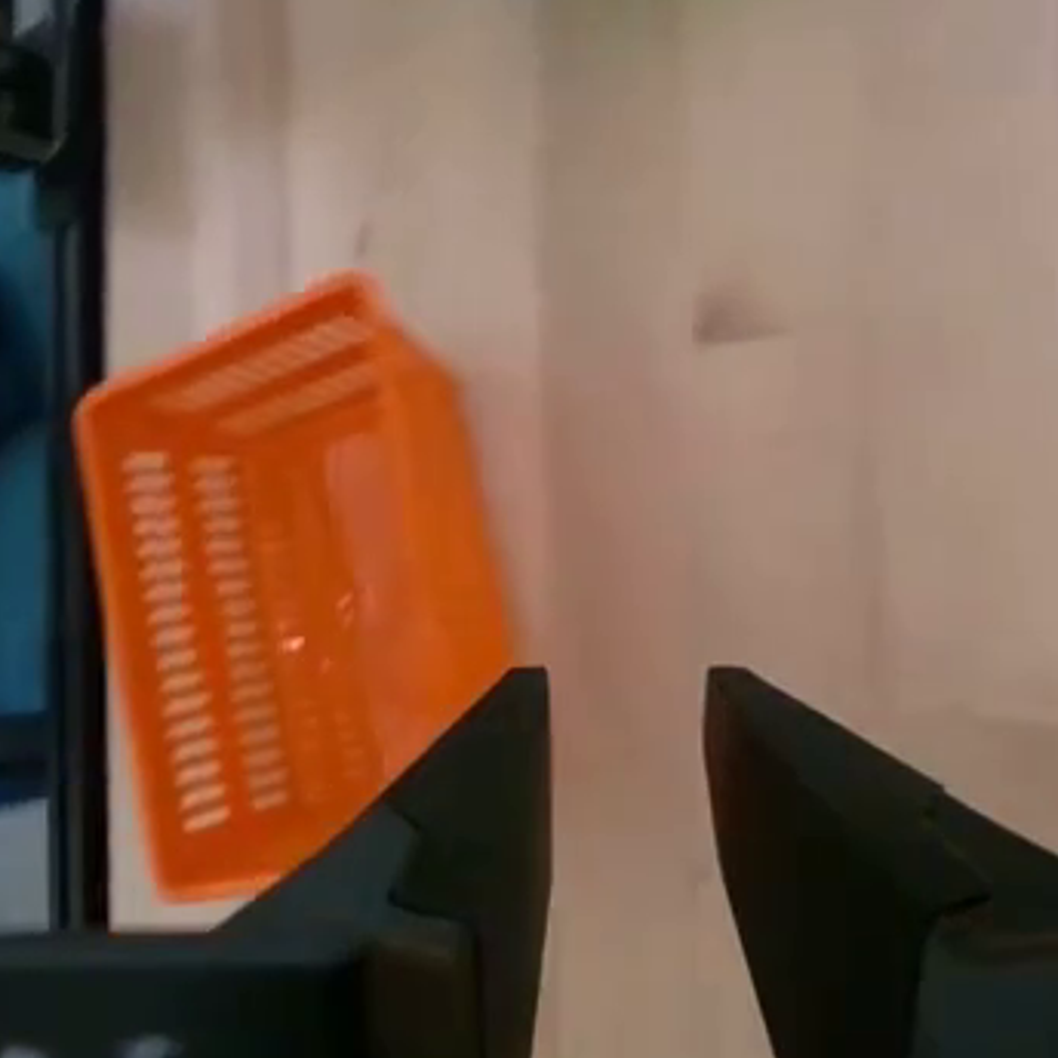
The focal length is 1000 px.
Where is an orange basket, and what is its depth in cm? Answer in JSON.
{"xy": [299, 598], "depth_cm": 33.8}
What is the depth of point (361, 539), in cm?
33.5
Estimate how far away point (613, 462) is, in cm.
29.8
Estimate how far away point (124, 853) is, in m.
0.37
